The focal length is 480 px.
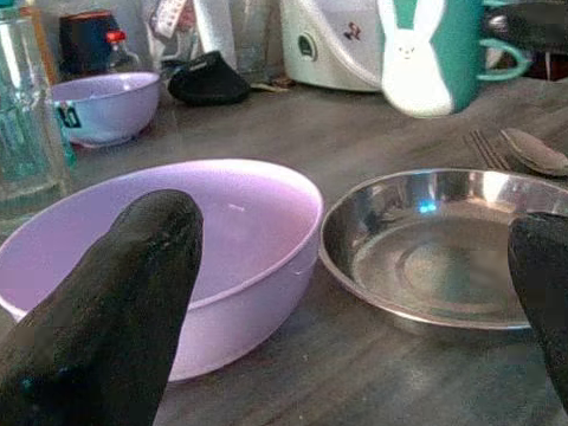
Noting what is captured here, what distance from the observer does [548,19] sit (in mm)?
235

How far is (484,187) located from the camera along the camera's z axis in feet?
0.970

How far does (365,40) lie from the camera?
556 mm

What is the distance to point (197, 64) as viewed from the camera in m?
0.636

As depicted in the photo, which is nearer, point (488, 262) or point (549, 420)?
point (549, 420)

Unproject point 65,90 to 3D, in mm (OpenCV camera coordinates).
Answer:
(-252, -142, 570)

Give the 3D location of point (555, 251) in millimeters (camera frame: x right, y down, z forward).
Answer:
(48, 7, 82)

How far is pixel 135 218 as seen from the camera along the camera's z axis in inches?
3.35

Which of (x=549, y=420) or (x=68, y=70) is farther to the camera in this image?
(x=68, y=70)

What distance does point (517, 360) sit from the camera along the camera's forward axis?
201 mm

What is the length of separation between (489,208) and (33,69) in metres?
0.325

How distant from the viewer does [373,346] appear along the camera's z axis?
0.218 metres

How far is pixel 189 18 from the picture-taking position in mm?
650

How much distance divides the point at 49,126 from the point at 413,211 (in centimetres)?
27.0

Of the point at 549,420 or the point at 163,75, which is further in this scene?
the point at 163,75

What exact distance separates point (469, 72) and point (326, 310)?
171 mm

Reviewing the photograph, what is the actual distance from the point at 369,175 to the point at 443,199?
0.313 ft
